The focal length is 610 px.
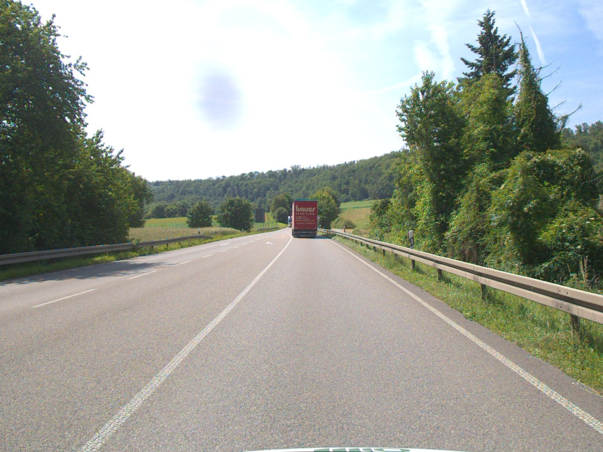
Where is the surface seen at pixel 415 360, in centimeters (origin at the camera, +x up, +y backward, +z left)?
(-146, -688, -130)

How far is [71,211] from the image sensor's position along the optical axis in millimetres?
32926

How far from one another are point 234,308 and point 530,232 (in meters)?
13.6

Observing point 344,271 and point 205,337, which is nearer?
point 205,337

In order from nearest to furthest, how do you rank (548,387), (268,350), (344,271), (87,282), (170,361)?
(548,387) → (170,361) → (268,350) → (87,282) → (344,271)

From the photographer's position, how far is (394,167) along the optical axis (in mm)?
45218

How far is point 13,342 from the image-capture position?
8.05 metres

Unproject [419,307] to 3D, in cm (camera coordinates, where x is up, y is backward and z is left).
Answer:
(-145, -1137, -222)

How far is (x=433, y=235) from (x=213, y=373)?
1069 inches

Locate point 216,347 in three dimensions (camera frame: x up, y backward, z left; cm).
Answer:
(-145, -764, 106)

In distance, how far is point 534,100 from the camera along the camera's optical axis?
2817 centimetres

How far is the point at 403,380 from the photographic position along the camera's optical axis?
5.98 m

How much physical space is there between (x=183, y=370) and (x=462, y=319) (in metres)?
5.16

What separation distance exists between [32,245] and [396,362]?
2410 centimetres

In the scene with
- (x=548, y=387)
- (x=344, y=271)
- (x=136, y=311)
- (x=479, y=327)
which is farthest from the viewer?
(x=344, y=271)

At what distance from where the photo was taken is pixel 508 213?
21446mm

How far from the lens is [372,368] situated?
6.46 meters

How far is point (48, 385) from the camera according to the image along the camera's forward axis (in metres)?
5.87

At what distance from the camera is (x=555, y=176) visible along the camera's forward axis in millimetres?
24855

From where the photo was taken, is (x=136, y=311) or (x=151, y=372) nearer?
(x=151, y=372)

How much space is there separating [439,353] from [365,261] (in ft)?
60.2

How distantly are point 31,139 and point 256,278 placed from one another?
13142 mm

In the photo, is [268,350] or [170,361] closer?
[170,361]
